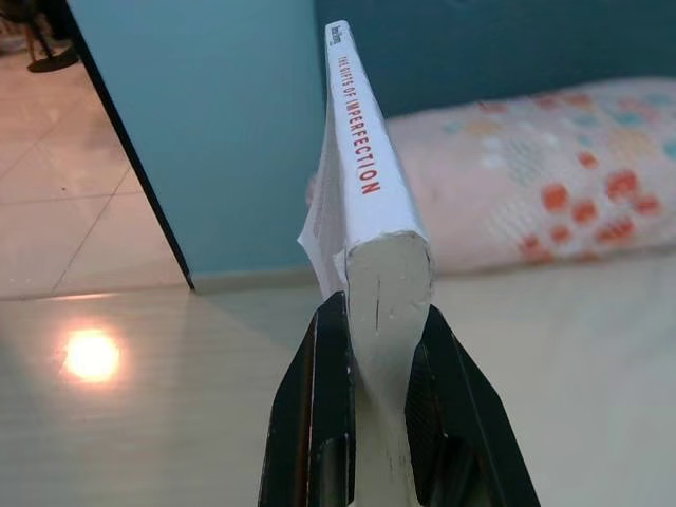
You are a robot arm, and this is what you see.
Input: Which is the far one, the spot at pixel 150,164 or the spot at pixel 533,299?
Output: spot at pixel 150,164
Input: Which is the far one, the spot at pixel 397,229 or the spot at pixel 151,66?
Output: spot at pixel 151,66
Input: Which is the far one, the spot at pixel 346,439 or the spot at pixel 212,109?
Output: spot at pixel 212,109
Input: Tell me how far into the scene the spot at pixel 76,379 sits, measured from the camera. Measure in centimetres.
Output: 105.7
Input: What is the true 3D distance from the spot at pixel 212,109 to the spot at pixel 533,299 (centimetres)?
Output: 71.7
